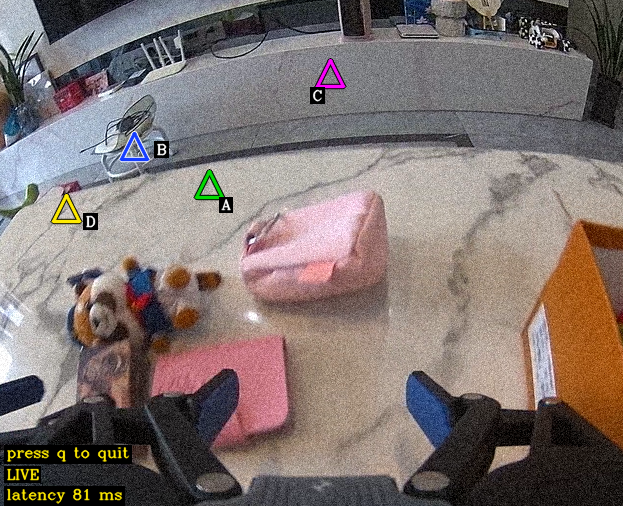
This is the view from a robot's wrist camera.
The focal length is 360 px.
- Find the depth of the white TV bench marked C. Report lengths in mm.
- 1267 mm
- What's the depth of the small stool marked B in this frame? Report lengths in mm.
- 1268 mm
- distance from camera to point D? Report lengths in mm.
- 502 mm
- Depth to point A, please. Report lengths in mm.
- 444 mm
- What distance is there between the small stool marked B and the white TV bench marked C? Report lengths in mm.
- 793 mm
